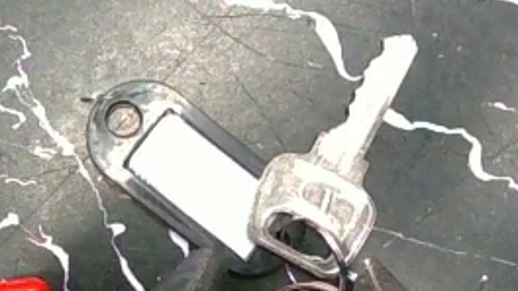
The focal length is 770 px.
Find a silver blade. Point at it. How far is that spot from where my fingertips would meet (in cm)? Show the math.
Where the fingertips would meet: pixel (286, 272), depth ≈ 14.9 cm
Silver blade: pixel (342, 148), depth ≈ 15.8 cm
Ahead = object depth - fingertip depth = 15.8 - 14.9 = 0.9 cm
Right of the fingertips ≈ 1.1 cm
Down from the fingertips ≈ -2.4 cm
Distance = √(ahead² + right² + down²) = √(0.9² + 1.1² + (-2.4)²) = 2.8 cm
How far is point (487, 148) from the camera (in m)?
0.16
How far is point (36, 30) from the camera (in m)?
0.15
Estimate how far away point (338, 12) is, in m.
0.16
